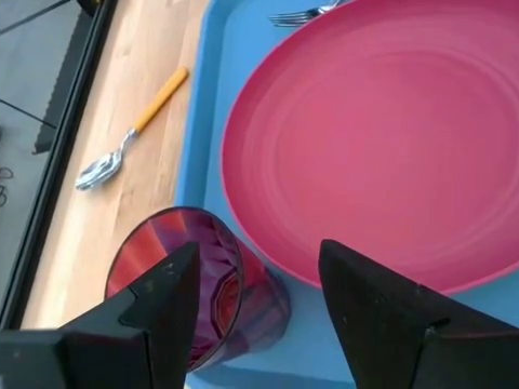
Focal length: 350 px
**Question:** Is the closest approach of the TCP's axis to the dark red cup at pixel (243, 314) within 30 mm? Yes or no?
**Answer:** No

**Question:** fingertips to the dark red cup at pixel (243, 314), forward component along the tool axis only?
**Answer:** 49 mm

**Question:** What 3D move, in the hand's own frame, puts the fingertips on the fork at pixel (280, 21)?
**Answer:** Right by 45 mm; up by 108 mm; forward by 328 mm

**Question:** Is the fingertip distance to the spoon at pixel (104, 166) shorter than 200 mm? Yes or no?
**Answer:** No

